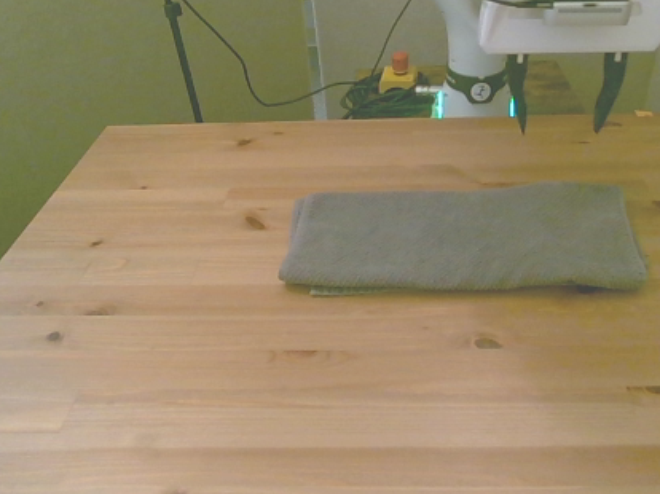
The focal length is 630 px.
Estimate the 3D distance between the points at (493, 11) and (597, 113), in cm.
18.0
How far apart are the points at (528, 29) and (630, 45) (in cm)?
11.3
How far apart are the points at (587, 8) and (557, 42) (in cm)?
4.6
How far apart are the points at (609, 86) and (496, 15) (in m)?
0.159
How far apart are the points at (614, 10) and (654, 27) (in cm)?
4.8
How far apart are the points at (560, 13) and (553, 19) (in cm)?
0.9
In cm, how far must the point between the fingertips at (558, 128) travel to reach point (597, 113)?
4.6
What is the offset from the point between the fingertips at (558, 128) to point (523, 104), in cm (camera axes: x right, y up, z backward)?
-4.7, 2.6, 2.4
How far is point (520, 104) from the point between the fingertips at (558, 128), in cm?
6.2
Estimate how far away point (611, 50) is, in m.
0.687
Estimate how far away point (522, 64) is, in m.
0.702
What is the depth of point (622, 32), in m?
0.677
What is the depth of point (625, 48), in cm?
68.5
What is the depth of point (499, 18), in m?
0.672
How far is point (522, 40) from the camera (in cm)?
68.3
